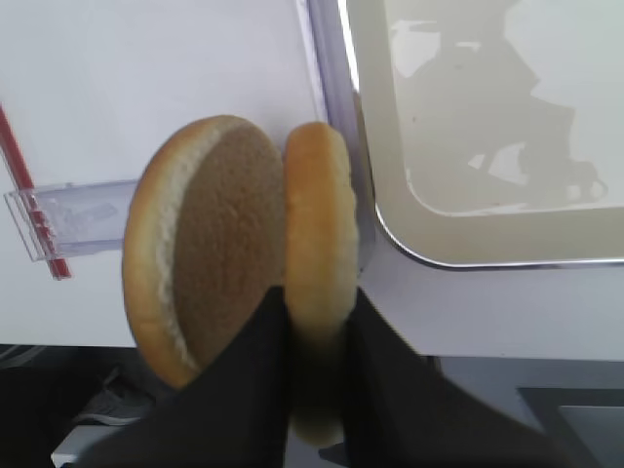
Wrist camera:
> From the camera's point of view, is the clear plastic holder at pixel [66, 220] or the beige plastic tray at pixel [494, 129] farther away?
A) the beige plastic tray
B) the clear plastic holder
B
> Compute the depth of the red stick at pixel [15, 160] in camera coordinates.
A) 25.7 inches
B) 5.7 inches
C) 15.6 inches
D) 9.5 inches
D
